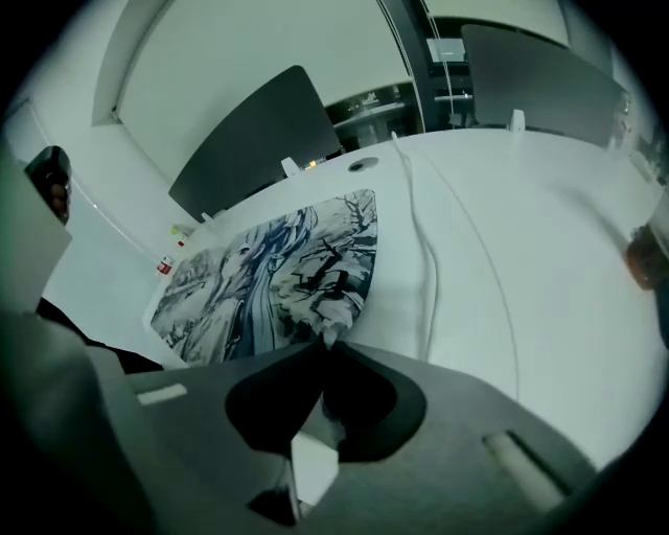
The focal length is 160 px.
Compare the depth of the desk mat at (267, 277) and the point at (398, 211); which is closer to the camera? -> When the desk mat at (267, 277) and the point at (398, 211) are compared by distance to the camera, the closer is the point at (398, 211).
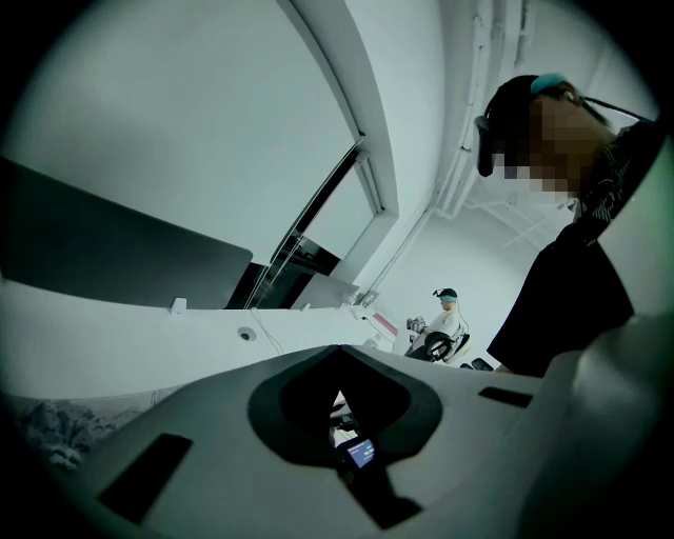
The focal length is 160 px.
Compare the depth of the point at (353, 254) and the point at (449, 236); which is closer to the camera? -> When the point at (353, 254) and the point at (449, 236) are compared by distance to the camera, the closer is the point at (353, 254).
